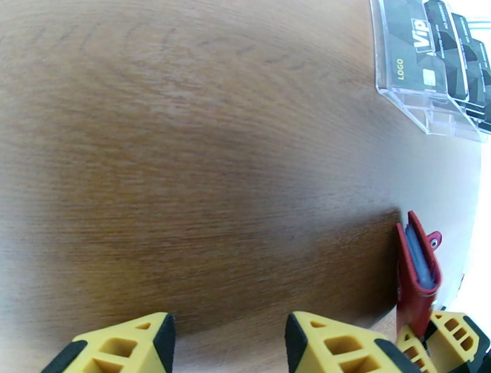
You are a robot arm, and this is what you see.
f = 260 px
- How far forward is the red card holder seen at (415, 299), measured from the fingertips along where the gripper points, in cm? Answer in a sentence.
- Counting only the direction the gripper points, the red card holder seen at (415, 299) is ahead of the jaw tips by 1.4 cm.
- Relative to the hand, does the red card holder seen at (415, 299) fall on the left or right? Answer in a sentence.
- Relative to the end effector, the red card holder seen at (415, 299) falls on the right.
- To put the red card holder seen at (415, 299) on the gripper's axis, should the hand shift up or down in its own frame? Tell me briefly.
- It's down.
